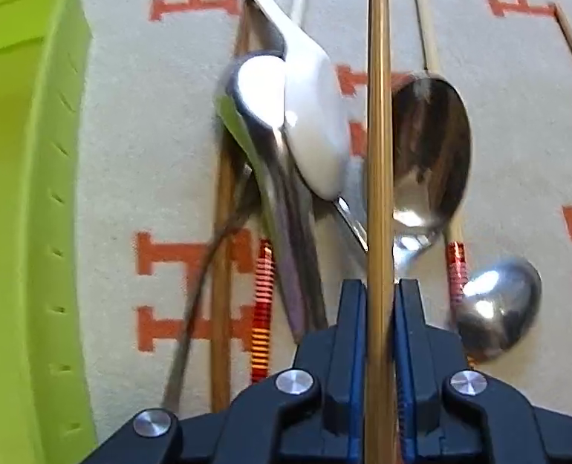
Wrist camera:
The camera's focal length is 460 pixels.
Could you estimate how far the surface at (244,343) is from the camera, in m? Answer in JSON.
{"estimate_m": 0.16}

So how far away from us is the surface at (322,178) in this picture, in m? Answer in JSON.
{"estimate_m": 0.15}

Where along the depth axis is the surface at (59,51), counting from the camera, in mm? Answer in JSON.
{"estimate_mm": 157}

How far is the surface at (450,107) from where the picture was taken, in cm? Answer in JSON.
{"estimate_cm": 14}

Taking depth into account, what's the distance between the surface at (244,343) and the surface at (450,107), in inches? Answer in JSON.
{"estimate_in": 4}

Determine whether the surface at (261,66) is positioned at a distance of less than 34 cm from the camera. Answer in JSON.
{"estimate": true}

